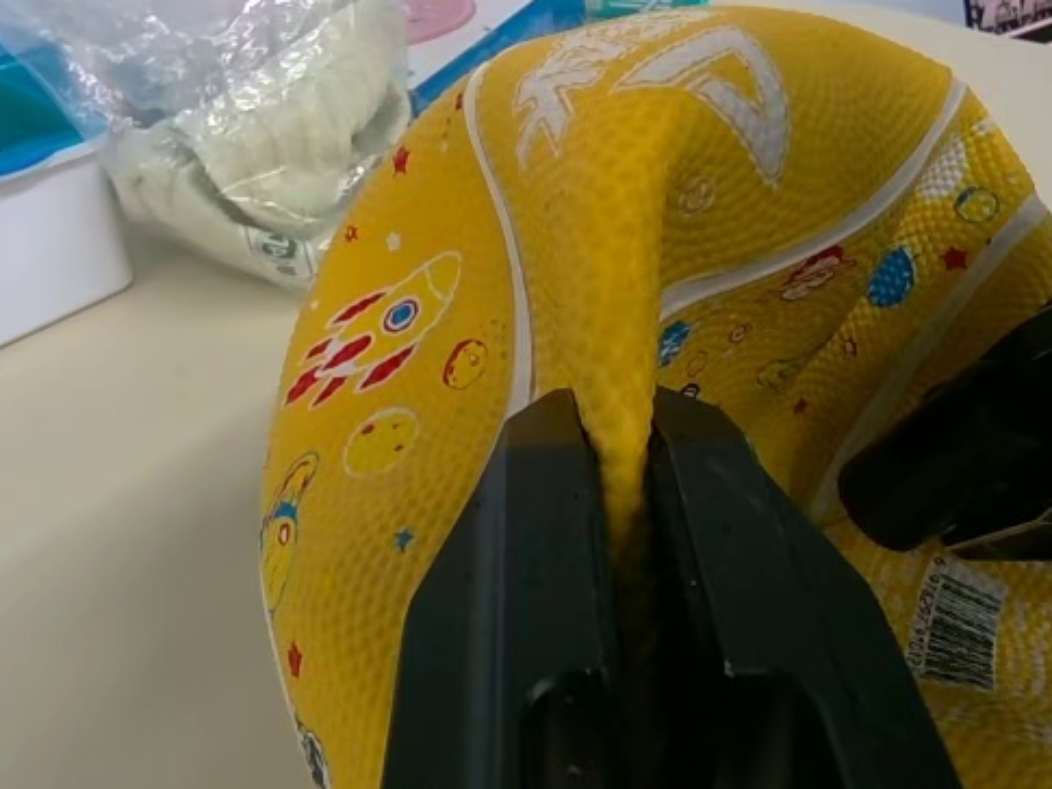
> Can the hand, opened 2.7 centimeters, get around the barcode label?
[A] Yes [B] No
A
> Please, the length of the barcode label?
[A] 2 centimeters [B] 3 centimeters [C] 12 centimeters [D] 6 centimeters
A
